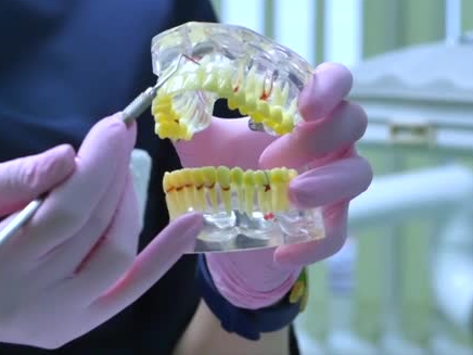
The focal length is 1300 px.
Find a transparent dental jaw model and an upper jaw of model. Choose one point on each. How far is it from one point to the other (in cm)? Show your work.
Transparent dental jaw model: pixel (254, 98), depth ≈ 55.3 cm
Upper jaw of model: pixel (225, 77), depth ≈ 55.1 cm
Offset across the image ≈ 1.5 cm
Depth offset = 55.3 - 55.1 = 0.2 cm
Distance = √(offset across the image² + depth offset²) = √(1.5² + 0.2²) = 1.5 cm
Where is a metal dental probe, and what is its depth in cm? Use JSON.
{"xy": [35, 204], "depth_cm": 50.5}
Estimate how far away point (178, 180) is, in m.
0.560
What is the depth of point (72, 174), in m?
0.509
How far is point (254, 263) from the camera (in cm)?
61.1
